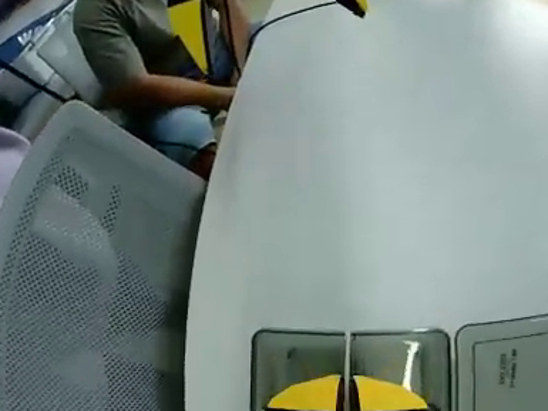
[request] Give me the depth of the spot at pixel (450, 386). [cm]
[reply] ~12.1 cm
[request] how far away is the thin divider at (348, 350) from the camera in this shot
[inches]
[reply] ~6.1 in
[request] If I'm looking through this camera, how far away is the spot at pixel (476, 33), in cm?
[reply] ~32.4 cm
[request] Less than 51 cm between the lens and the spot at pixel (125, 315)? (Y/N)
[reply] Y
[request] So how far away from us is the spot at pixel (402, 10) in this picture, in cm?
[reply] ~38.5 cm
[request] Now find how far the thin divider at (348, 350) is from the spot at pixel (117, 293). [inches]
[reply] ~7.7 in
